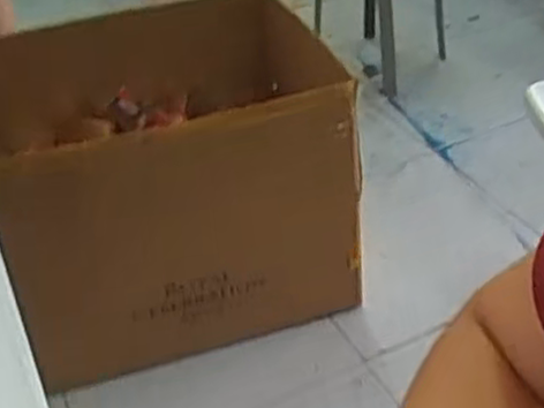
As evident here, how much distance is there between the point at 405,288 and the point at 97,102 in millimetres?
691

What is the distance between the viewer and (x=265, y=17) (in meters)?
1.538

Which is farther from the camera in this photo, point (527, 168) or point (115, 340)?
point (527, 168)

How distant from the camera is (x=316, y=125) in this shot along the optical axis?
121.0 centimetres

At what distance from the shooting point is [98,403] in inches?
50.89

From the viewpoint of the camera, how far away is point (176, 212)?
1226 mm

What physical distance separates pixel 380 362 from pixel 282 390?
168 mm

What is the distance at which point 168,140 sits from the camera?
1133 mm

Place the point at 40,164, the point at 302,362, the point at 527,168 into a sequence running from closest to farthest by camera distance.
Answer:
the point at 40,164
the point at 302,362
the point at 527,168

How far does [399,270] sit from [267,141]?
0.467 meters

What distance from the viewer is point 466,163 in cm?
180.1

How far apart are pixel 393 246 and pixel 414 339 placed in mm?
236

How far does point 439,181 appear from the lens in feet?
5.668

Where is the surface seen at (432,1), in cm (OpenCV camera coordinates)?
(43.8, -55.1, 219.6)

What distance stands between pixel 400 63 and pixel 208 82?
23.39 inches

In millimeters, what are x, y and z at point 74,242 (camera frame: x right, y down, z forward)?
(-283, 54, 1203)

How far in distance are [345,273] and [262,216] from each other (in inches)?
8.27

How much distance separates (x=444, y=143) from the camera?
1842 mm

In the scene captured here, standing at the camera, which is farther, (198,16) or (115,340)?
(198,16)

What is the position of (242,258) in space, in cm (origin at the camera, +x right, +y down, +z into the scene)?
(-4.6, 8.5, 131.3)

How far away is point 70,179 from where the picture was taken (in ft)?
3.704

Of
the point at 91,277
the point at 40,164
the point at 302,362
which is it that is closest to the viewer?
the point at 40,164

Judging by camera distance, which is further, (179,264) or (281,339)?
(281,339)
